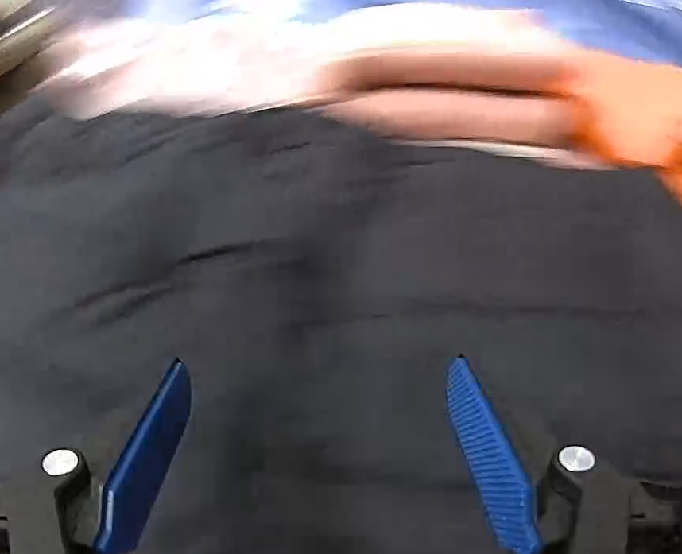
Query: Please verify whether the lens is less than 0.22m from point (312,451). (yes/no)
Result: Yes
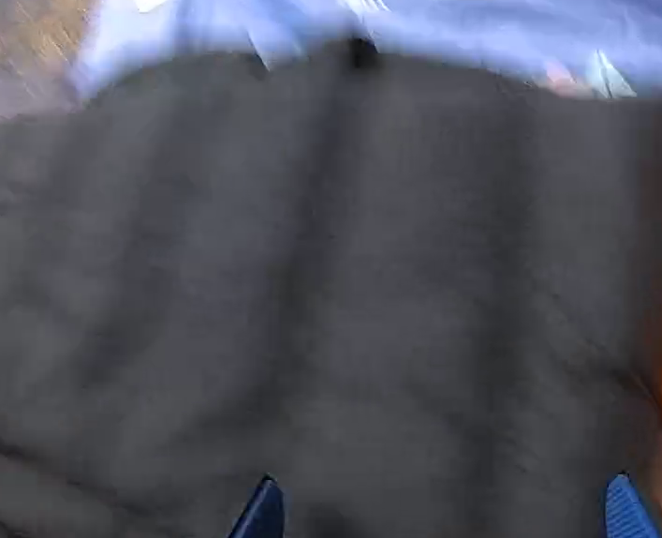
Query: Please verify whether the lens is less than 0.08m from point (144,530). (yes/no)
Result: No
